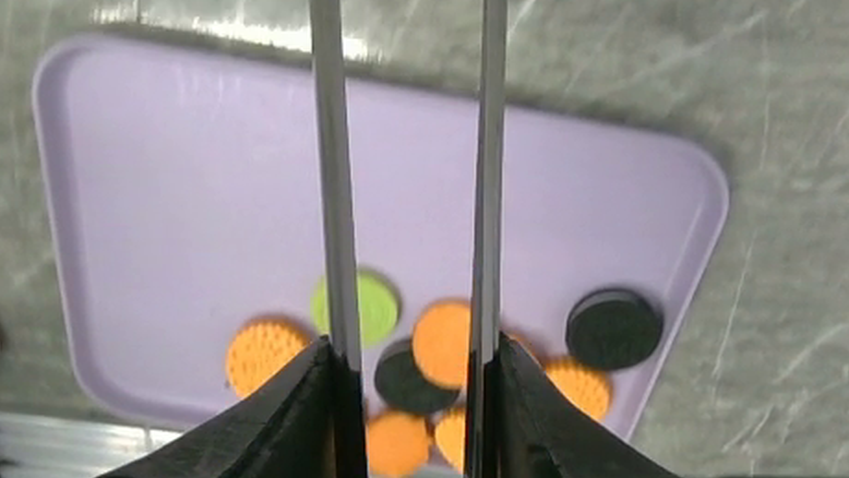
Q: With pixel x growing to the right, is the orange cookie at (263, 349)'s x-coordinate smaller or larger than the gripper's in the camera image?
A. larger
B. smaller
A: B.
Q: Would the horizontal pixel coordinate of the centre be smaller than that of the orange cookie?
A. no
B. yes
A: A.
